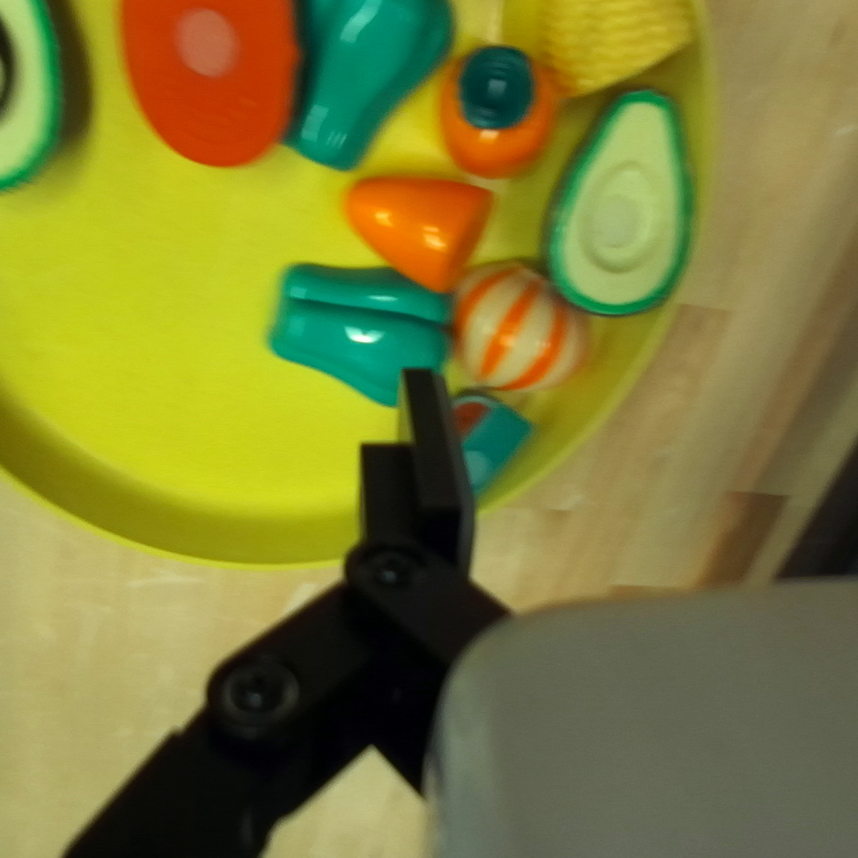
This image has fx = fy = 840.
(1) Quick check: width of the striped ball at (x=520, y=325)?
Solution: 4.4 cm
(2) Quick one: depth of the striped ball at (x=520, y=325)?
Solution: 26.9 cm
